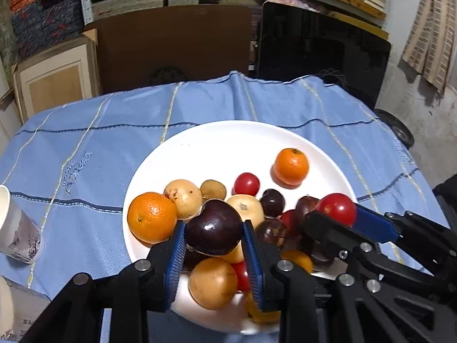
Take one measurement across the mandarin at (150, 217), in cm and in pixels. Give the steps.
Physical size ≈ 4.5 cm
Edge pixels: (142, 241), (160, 193)
Size in the image = √((160 - 142)² + (241 - 193)²) = 51 px
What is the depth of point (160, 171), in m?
0.241
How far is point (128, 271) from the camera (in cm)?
7.2
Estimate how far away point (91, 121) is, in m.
0.346
